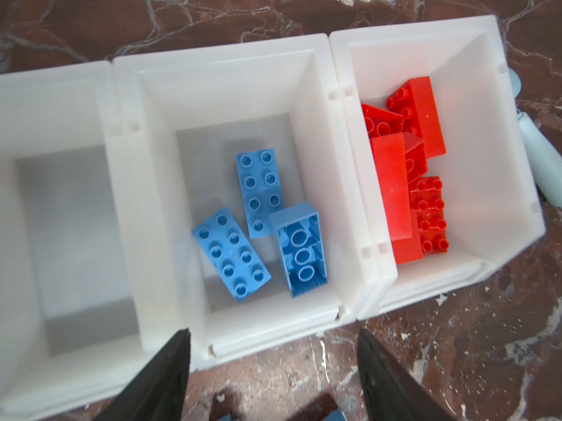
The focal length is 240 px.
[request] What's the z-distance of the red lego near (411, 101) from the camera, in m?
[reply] ~0.199 metres.
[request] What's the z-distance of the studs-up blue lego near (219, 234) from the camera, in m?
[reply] ~0.180 metres.
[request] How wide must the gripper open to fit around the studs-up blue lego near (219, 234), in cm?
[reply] ~3.1 centimetres.
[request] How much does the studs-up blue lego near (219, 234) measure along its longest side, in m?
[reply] ~0.062 metres.
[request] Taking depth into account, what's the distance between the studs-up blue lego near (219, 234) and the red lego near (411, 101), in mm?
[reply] ~189 millimetres.
